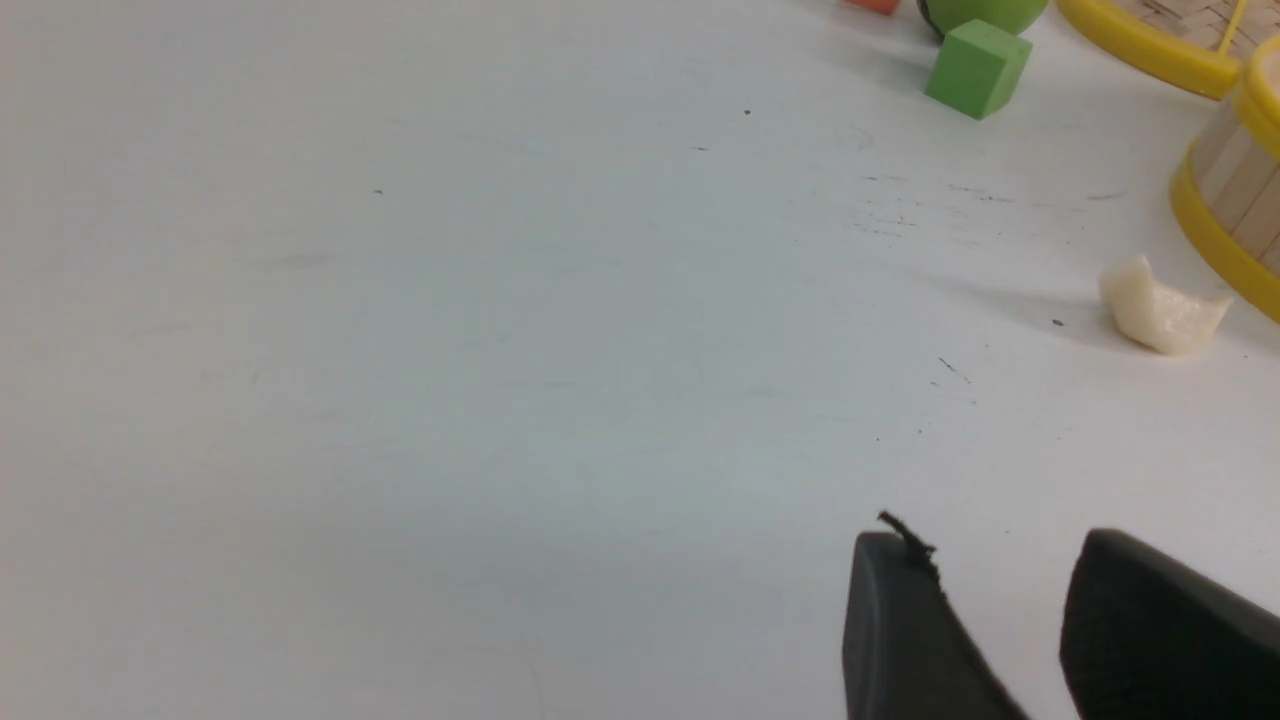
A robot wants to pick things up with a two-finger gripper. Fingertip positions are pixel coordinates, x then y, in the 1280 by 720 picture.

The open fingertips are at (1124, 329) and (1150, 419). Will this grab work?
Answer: No

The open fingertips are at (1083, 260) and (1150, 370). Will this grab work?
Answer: Yes

